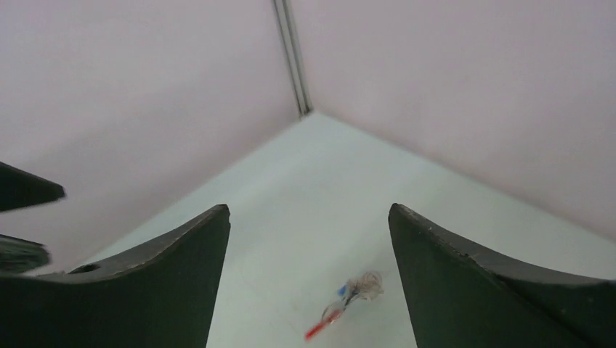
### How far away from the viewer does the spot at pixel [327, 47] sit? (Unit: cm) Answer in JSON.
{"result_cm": 65.8}

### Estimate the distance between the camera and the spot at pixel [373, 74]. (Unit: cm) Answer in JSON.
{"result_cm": 60.0}

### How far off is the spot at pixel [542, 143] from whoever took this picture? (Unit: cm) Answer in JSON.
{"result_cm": 43.0}

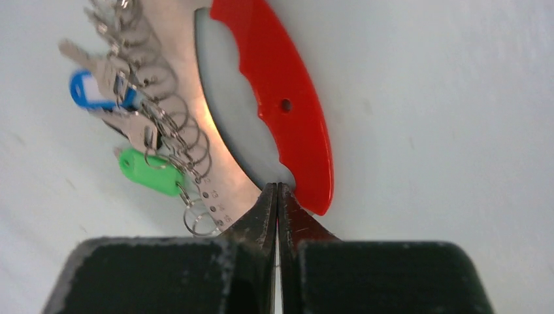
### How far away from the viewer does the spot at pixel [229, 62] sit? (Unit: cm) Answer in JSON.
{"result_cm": 13.2}

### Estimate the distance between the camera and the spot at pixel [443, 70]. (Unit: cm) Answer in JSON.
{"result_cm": 10.5}

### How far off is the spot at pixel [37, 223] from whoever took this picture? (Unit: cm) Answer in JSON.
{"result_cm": 26.0}

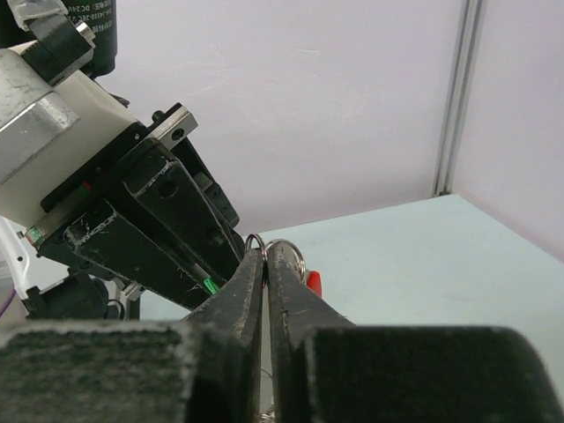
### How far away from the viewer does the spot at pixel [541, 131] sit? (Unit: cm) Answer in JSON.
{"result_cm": 65.7}

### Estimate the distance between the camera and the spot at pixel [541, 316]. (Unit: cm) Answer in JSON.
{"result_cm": 55.2}

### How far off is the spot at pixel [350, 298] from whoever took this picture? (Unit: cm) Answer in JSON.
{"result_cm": 60.3}

